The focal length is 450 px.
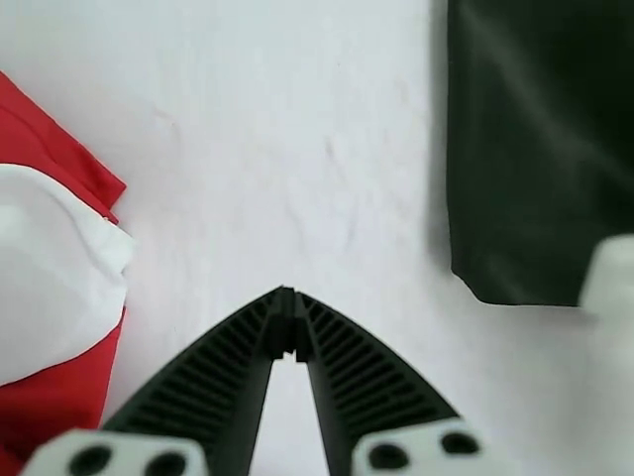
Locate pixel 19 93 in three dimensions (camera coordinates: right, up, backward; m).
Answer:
(-0.133, 0.064, -0.200)

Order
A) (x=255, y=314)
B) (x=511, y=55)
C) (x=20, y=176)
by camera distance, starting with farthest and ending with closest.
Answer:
(x=511, y=55), (x=20, y=176), (x=255, y=314)

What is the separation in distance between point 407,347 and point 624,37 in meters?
0.185

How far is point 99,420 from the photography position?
230 mm

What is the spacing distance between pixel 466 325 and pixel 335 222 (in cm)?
8.4

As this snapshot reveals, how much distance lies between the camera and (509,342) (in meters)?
0.227

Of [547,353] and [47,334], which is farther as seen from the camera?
[547,353]

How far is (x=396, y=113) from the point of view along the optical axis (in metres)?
0.224

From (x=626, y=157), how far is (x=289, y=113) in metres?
0.168

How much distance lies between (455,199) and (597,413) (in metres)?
0.131

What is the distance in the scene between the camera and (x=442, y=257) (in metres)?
0.226

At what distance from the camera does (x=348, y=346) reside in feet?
0.343

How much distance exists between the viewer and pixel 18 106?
196 mm

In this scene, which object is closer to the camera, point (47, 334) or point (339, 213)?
point (47, 334)

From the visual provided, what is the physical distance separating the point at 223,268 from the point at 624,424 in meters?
0.220

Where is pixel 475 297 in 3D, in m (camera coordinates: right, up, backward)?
(0.080, -0.030, -0.226)

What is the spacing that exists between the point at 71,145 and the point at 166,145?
0.149ft

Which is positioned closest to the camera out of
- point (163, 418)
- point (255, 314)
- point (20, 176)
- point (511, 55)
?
point (163, 418)

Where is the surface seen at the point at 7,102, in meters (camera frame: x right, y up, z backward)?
(-0.133, 0.058, -0.193)

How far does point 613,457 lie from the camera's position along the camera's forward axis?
228 mm

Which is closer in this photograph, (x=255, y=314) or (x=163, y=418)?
(x=163, y=418)

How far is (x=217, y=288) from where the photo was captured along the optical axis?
22.9 centimetres

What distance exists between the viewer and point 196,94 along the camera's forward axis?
22.5cm
